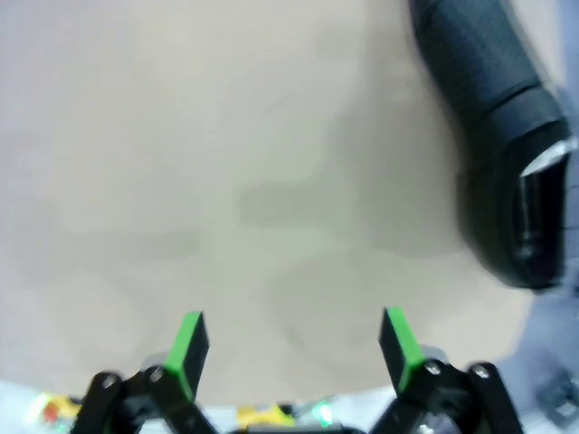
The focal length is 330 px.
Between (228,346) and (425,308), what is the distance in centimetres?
19.9

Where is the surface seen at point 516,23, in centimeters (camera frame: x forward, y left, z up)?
(14.3, -14.3, 12.6)

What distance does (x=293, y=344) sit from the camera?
0.31m

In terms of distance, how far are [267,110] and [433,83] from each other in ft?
0.41

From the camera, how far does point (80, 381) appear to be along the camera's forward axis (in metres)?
0.35

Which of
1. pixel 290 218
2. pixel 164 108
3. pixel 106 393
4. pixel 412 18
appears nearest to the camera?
pixel 106 393

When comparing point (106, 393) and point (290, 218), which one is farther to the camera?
point (290, 218)

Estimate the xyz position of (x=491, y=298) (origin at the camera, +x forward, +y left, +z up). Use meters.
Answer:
(0.292, -0.211, -0.079)

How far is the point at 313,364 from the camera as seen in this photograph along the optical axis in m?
0.32

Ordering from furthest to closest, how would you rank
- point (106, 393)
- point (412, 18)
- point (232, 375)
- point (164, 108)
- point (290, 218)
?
point (232, 375), point (290, 218), point (164, 108), point (412, 18), point (106, 393)

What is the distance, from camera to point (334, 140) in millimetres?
231

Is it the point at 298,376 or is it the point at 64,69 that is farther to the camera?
the point at 298,376

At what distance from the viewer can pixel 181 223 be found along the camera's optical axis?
257 mm

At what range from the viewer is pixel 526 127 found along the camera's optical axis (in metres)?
0.14

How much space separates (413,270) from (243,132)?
0.18 m

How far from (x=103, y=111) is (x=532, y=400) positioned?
9.769 ft

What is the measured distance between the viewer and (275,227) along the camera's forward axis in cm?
25.8

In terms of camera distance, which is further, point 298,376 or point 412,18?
point 298,376

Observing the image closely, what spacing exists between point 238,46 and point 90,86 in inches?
4.80

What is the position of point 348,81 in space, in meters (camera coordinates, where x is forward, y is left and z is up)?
(0.213, -0.041, 0.099)

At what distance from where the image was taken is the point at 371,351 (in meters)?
0.32

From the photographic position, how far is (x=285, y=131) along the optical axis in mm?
228

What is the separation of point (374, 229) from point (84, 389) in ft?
1.43
